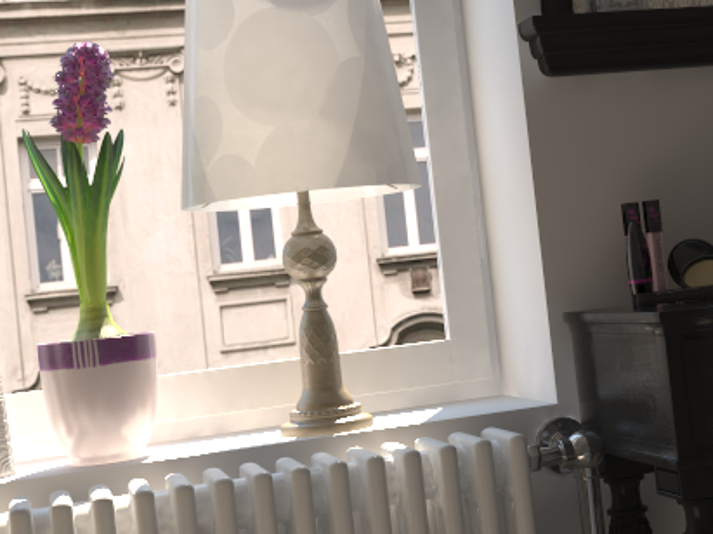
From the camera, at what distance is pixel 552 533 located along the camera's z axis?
2167mm

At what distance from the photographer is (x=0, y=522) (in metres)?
1.91

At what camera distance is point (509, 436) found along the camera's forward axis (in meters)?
2.00

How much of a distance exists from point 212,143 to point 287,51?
0.16 meters

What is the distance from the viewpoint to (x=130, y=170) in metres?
2.32

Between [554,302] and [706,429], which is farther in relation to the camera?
[554,302]

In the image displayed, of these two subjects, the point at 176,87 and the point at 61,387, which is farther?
the point at 176,87

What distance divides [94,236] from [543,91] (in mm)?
658

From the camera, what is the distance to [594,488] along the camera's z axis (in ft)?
6.78

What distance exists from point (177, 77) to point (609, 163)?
2.17ft

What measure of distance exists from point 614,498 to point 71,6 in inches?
42.1

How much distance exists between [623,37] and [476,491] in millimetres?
681

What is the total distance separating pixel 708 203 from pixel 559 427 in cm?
40

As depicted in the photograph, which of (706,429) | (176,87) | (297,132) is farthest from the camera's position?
(176,87)

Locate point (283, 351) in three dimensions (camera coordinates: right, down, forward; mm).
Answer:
(-108, 126, 2355)

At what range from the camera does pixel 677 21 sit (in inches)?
85.2

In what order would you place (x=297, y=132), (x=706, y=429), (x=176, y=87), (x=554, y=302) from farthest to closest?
(x=176, y=87)
(x=554, y=302)
(x=297, y=132)
(x=706, y=429)

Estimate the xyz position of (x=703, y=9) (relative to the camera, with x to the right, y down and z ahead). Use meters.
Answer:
(0.50, -0.37, 2.17)

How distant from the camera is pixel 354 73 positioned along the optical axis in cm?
208

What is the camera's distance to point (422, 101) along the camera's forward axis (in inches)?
94.9

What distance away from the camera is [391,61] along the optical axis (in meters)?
2.16

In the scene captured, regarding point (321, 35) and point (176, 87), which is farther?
point (176, 87)

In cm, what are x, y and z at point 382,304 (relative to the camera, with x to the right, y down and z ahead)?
(4, 6, 239)
